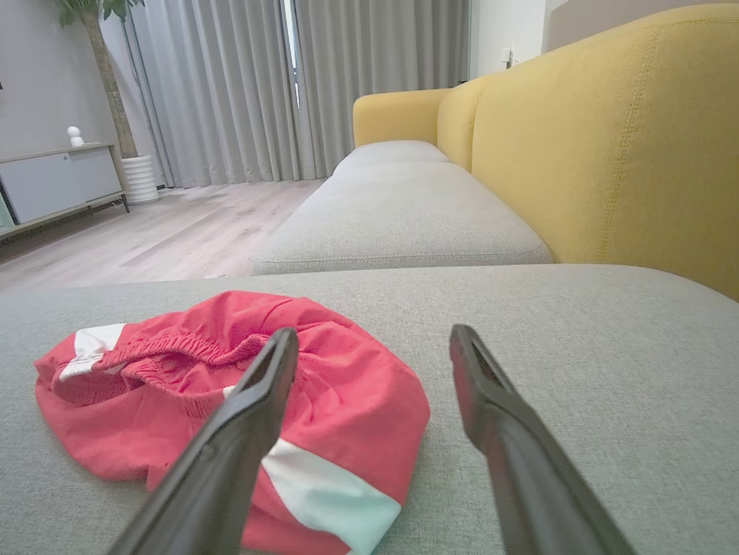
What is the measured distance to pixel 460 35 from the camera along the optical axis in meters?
3.301

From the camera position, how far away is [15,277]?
1723mm

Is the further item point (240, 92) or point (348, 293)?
point (240, 92)

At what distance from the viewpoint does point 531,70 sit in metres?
0.957

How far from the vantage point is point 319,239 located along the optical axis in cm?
72.0

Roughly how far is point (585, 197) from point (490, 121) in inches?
29.86

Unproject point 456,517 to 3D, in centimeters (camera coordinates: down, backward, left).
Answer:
(12.2, -18.2, -4.4)

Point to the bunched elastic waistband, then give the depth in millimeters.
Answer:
(183,351), 242 millimeters

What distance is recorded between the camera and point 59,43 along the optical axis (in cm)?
273.4

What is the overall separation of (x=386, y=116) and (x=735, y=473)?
2.820 m

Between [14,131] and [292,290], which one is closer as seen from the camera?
[292,290]

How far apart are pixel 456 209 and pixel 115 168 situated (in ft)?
9.380

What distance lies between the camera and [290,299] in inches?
10.39

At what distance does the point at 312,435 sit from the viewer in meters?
0.169

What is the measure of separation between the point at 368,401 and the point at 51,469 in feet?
0.678

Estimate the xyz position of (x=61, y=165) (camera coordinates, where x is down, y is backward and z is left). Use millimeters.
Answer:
(-677, -2284, 1858)

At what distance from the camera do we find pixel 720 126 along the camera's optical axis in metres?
0.505

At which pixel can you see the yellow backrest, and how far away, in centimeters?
[645,131], 52.8 centimeters

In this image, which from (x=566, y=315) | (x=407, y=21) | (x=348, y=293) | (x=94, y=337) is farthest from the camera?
(x=407, y=21)
